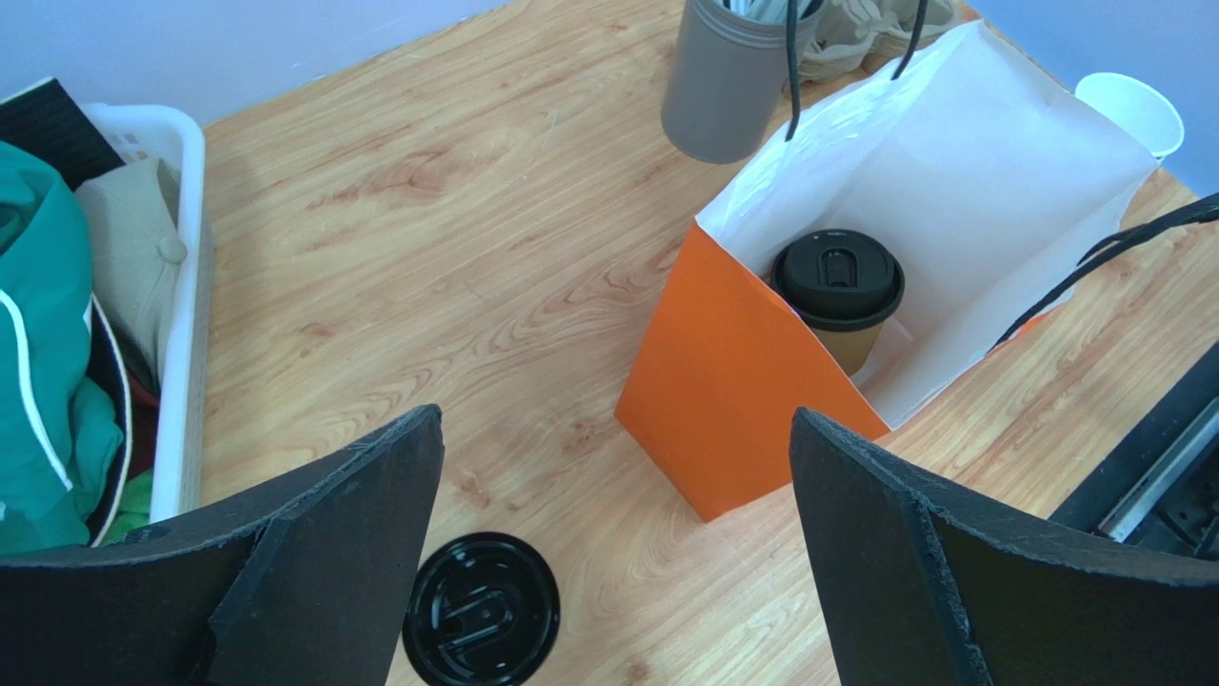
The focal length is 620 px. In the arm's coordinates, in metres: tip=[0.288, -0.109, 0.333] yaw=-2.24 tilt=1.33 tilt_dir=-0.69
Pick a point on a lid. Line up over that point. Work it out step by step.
Lid: pixel (840, 282)
Spot straight below the gripper: (580, 572)
Error right in the image ≈ 0.164 m
Error up in the image ≈ 0.173 m
Image right, in the arm's axes = (cos(yaw), sin(yaw)) = (cos(-2.24), sin(-2.24)) = (-0.620, -0.784)
Image up, in the arm's axes = (-sin(yaw), cos(yaw)) = (0.784, -0.620)
Move = error right * image right + error up * image up = 0.164 * (-0.620, -0.784) + 0.173 * (0.784, -0.620) = (0.034, -0.236) m
New position = tip + move = (0.288, -0.109) + (0.034, -0.236) = (0.322, -0.345) m
Length of the move = sqrt(0.034^2 + (-0.236)^2) = 0.238 m
Lined up before the move (within 0.02 m)? 0.238 >= 0.02, so no
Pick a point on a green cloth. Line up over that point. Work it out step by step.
Green cloth: pixel (65, 406)
Spot straight below the gripper: (580, 572)
Error right in the image ≈ -0.269 m
Error up in the image ≈ 0.058 m
Image right, in the arm's axes = (cos(yaw), sin(yaw)) = (cos(-2.24), sin(-2.24)) = (-0.620, -0.784)
Image up, in the arm's axes = (-sin(yaw), cos(yaw)) = (0.784, -0.620)
Move = error right * image right + error up * image up = -0.269 * (-0.620, -0.784) + 0.058 * (0.784, -0.620) = (0.212, 0.175) m
New position = tip + move = (0.288, -0.109) + (0.212, 0.175) = (0.500, 0.066) m
Length of the move = sqrt(0.212^2 + 0.175^2) = 0.275 m
Lined up before the move (within 0.02 m)? 0.275 >= 0.02, so no
